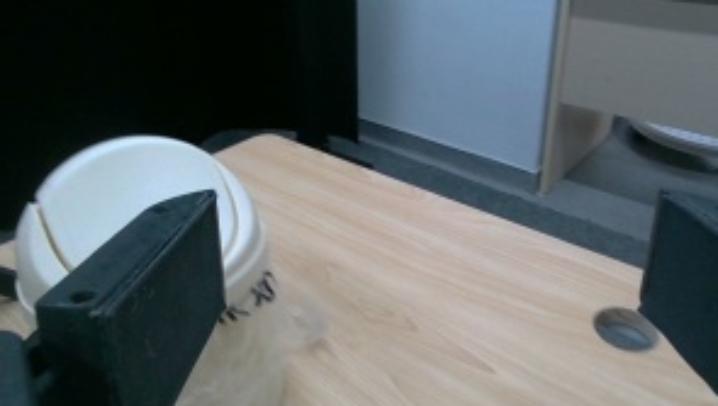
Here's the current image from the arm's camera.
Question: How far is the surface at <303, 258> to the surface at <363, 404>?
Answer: 7.2 in

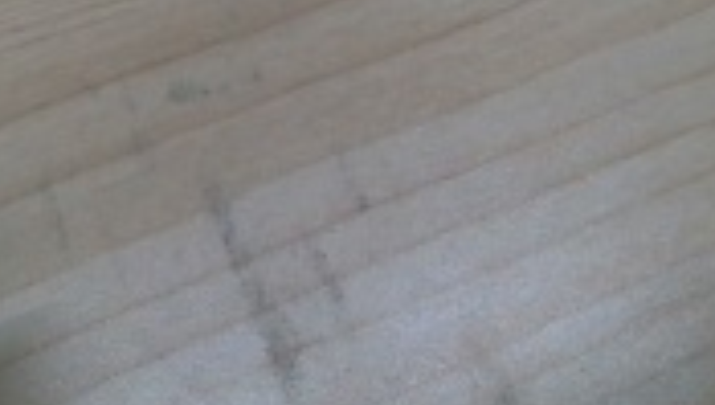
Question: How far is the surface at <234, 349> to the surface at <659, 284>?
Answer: 2.4 in

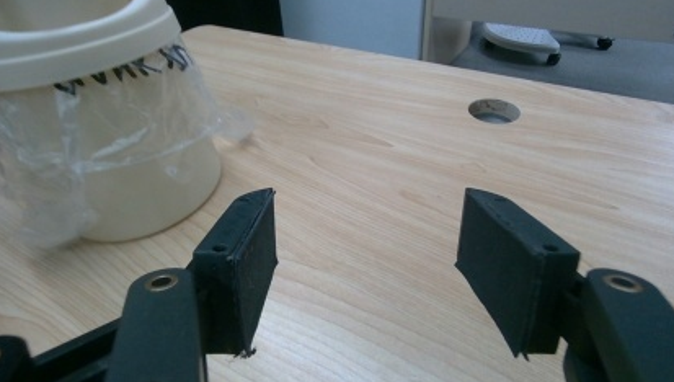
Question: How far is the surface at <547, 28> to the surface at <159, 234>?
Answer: 56.2 in

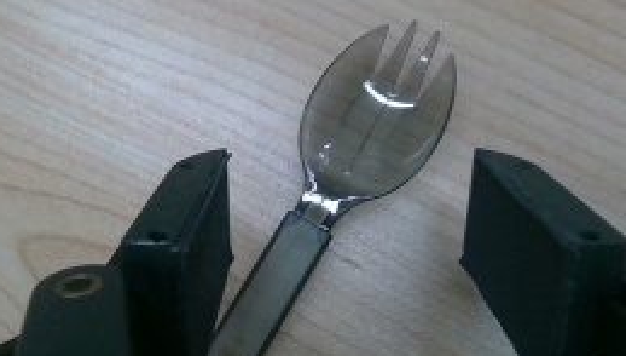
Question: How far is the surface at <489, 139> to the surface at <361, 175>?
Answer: 1.3 in

